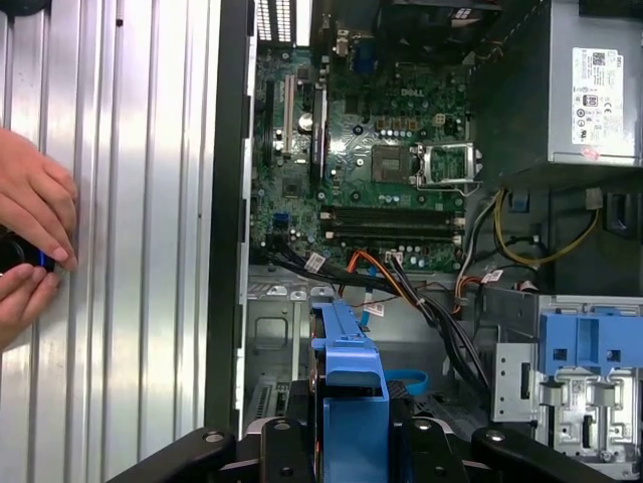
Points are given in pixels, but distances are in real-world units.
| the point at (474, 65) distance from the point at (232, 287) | 14.6 inches |
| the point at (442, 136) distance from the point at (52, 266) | 17.8 inches |
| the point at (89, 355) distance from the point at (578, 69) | 21.8 inches |
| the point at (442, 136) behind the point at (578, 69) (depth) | 5.4 inches |
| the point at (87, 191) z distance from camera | 17.7 inches |
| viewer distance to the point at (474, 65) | 17.6 inches |
